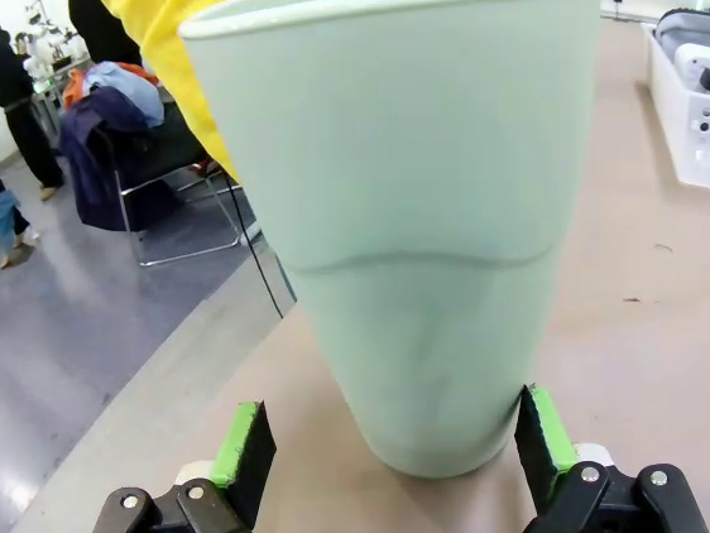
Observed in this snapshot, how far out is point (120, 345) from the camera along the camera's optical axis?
5.006 feet

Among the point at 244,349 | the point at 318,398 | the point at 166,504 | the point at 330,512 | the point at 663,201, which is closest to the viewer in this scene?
the point at 166,504

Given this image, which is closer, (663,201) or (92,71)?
(663,201)

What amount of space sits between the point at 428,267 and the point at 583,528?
0.199 feet

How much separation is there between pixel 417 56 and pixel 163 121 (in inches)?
90.73

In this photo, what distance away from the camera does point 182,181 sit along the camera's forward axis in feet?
7.620

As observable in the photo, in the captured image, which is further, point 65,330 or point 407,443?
point 65,330

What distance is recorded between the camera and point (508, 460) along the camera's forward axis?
0.156m

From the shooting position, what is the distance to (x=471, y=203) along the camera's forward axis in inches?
3.04

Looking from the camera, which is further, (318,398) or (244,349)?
(244,349)

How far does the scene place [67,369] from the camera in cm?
147.2

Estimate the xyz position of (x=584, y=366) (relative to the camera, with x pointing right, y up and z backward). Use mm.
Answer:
(101, -44, -181)

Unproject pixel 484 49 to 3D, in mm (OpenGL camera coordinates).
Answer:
(18, 31, -59)

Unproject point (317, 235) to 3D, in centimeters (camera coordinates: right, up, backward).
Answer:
(-0.7, 0.6, -8.7)

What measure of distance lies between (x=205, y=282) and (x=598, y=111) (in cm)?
157.4

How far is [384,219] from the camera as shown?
0.262 ft

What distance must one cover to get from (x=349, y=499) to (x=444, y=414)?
61 millimetres

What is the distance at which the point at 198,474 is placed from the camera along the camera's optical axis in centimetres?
9.9

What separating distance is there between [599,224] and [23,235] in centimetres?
320.1

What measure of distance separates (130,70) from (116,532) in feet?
8.208

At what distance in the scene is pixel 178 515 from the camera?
3.34 inches

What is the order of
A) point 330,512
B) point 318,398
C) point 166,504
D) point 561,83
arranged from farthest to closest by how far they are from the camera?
point 318,398 > point 330,512 > point 166,504 > point 561,83

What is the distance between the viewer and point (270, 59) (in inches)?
2.45
